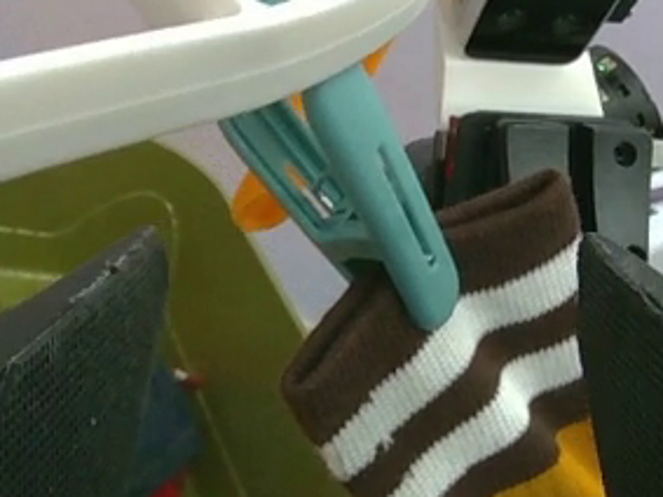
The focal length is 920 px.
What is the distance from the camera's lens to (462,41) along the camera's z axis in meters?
0.29

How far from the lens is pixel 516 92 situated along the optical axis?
290 millimetres

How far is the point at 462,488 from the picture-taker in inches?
7.78

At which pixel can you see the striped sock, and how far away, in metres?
[465,364], 0.197 metres

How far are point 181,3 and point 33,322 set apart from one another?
60mm

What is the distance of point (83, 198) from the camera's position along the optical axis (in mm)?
737

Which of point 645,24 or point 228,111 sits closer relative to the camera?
point 228,111

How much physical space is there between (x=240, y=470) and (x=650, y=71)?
1.703ft

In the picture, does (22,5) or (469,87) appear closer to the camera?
(469,87)

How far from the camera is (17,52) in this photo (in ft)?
3.26

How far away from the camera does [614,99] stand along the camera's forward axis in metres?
0.35

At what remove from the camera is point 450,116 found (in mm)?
280

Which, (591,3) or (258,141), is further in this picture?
(591,3)

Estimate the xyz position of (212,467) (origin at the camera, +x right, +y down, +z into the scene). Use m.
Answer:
(-0.082, 0.150, 0.661)

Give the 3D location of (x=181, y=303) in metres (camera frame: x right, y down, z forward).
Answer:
(-0.116, 0.041, 0.729)

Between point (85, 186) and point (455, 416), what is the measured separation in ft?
1.92

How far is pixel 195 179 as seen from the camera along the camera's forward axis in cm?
73.3

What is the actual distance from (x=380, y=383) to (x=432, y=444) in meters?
0.02
